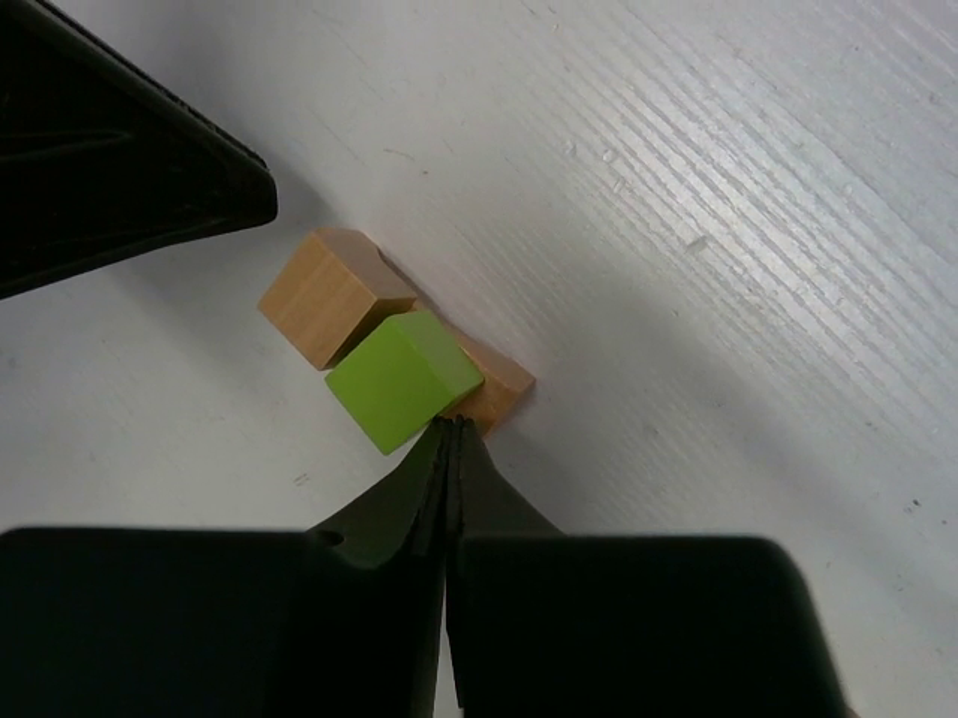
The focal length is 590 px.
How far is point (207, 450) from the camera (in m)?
0.221
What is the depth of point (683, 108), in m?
0.158
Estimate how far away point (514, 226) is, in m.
0.176
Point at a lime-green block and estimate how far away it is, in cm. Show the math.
Position in the image: (407, 373)
Edge pixels: (352, 413), (452, 337)
Size in the image = √((452 - 352)² + (413 - 337)²) = 126 px
Real size ≈ 3.2 cm
Distance = focal length × real size / size in the image = 590 × 3.2 / 126 = 15.0 cm
